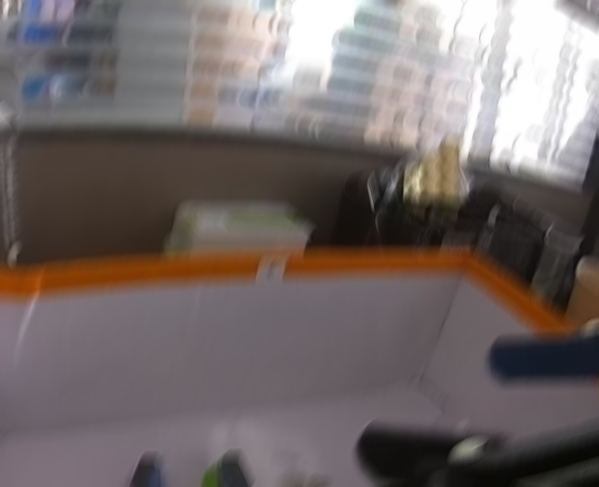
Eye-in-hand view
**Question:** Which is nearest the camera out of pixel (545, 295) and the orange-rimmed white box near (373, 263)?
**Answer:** the orange-rimmed white box near (373, 263)

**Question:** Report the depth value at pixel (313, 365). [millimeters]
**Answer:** 305 mm

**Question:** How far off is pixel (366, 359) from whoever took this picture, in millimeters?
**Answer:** 325 mm

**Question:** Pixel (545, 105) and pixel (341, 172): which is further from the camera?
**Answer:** pixel (545, 105)

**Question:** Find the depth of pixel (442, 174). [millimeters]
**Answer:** 496 mm

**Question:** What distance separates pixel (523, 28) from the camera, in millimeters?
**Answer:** 498 mm

